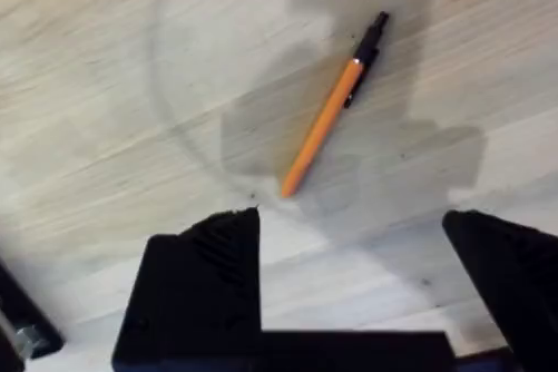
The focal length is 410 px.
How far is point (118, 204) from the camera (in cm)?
34.6
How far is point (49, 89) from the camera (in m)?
0.314
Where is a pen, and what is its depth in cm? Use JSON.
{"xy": [364, 58], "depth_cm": 26.7}
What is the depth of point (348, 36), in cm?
27.1
